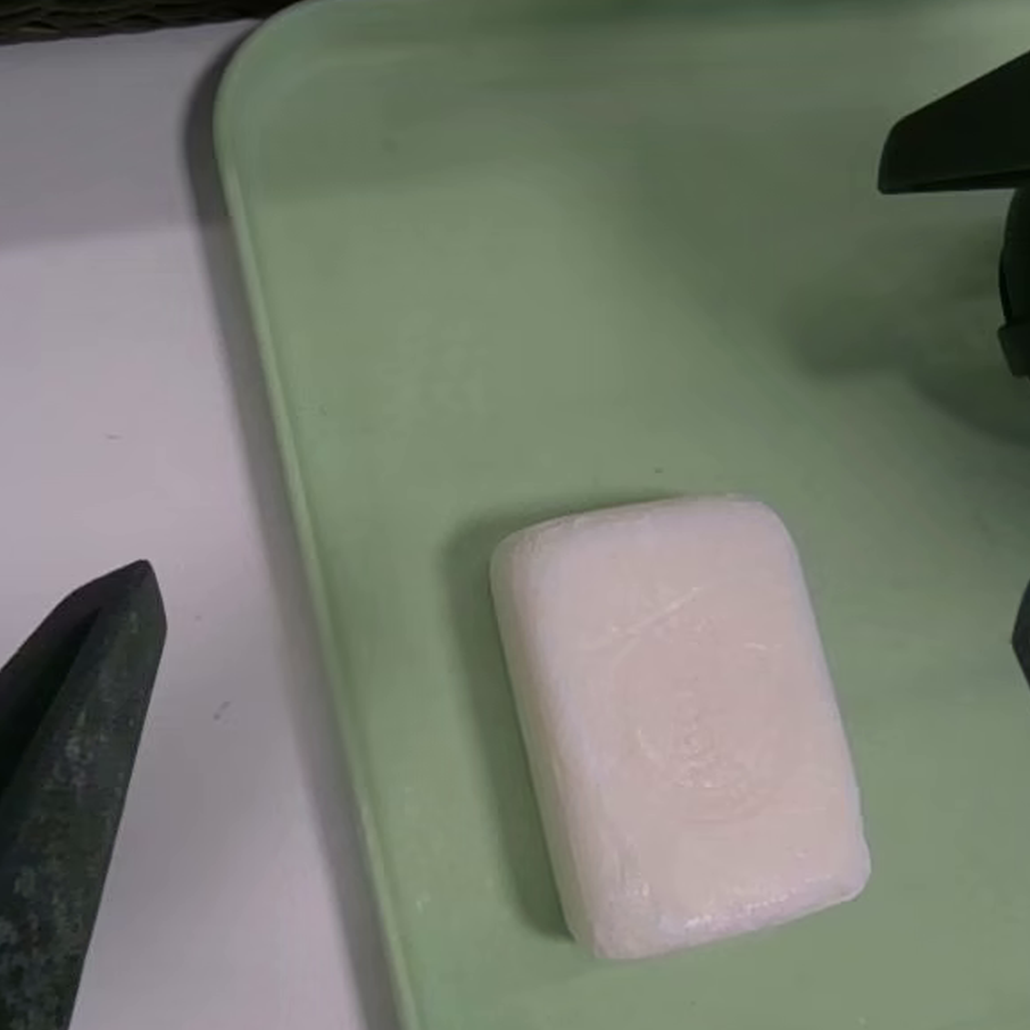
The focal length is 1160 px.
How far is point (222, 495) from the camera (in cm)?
24.2
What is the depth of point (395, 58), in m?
0.266
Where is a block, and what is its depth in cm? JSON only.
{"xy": [686, 720], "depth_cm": 22.1}
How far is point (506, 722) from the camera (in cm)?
24.2
